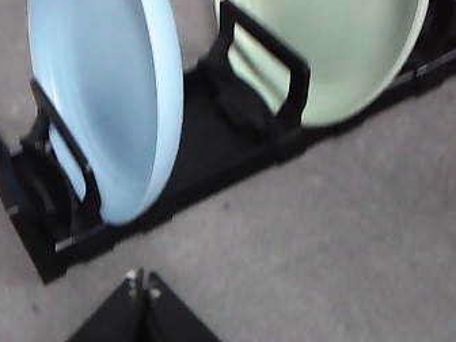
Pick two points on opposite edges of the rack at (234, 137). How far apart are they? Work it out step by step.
Actual size ≈ 12.2 cm
Opposite edges: (229, 1), (303, 150)
Size in pixels = sqrt((303 - 229)^2 + (150 - 1)^2) = 166 px
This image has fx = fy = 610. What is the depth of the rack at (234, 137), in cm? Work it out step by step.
Depth = focal length * actual size / size in pixels = 610 * 12.2 / 166 = 44.8 cm
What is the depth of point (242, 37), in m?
0.489
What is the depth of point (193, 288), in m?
0.387
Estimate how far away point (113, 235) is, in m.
0.412
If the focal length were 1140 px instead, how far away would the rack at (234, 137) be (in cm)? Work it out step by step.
Depth = focal length * actual size / size in pixels = 1140 * 12.2 / 166 = 83.8 cm
